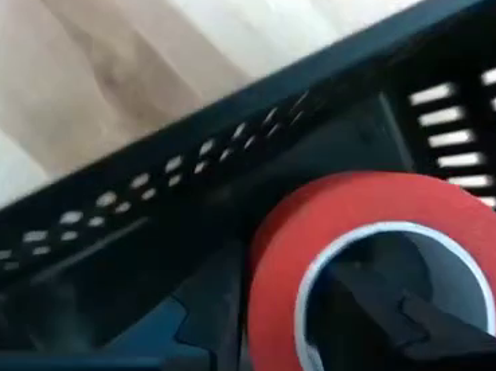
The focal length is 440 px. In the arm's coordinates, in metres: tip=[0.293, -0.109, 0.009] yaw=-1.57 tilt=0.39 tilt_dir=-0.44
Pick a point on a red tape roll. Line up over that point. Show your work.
Red tape roll: at (350, 200)
Going straight down, the gripper lands at: (284, 263)
Offset right in the image ≈ 0.008 m
Offset up in the image ≈ 0.016 m
Image right, in the arm's axes = (cos(yaw), sin(yaw)) = (cos(-1.57), sin(-1.57)) = (0.001, -1.000)
Image up, in the arm's axes = (-sin(yaw), cos(yaw)) = (1.000, 0.001)
Move = offset right * image right + offset up * image up = 0.008 * (0.001, -1.000) + 0.016 * (1.000, 0.001) = (0.016, -0.008) m
New position = tip + move = (0.293, -0.109) + (0.016, -0.008) = (0.309, -0.117) m
Length of the move = sqrt(0.016^2 + (-0.008)^2) = 0.018 m
Lined up before the move (within 0.02 m)? 0.018 < 0.02, so yes
